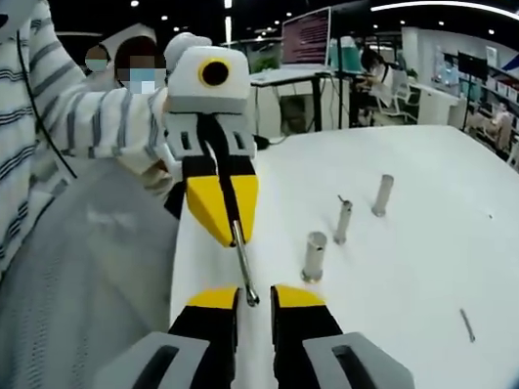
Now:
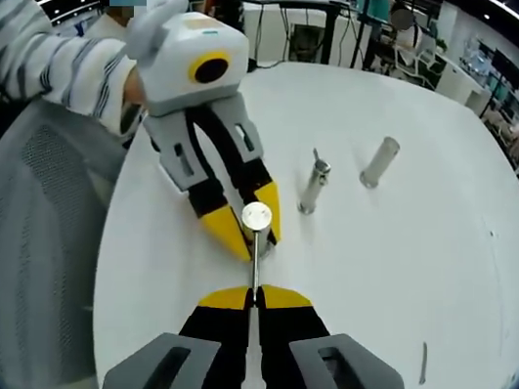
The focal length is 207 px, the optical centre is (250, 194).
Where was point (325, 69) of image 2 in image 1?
[321, 135]
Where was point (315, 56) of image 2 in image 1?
[306, 121]
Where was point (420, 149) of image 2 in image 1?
[412, 176]
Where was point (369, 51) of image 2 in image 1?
[352, 104]
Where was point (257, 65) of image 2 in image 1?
[269, 143]
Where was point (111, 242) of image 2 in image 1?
[181, 293]
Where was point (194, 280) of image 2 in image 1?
[267, 308]
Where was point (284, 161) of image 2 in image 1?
[313, 213]
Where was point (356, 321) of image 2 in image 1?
[399, 307]
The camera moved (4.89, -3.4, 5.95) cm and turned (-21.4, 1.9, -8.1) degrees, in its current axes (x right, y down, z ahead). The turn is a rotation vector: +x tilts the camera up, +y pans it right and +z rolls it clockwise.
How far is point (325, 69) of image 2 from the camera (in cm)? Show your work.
Match in image 1: (321, 135)
Lens distortion: too large to triangulate
Depth ≈ 40.1 cm
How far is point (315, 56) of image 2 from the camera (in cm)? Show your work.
Match in image 1: (306, 121)
Lens distortion: too large to triangulate
Depth ≈ 178.9 cm
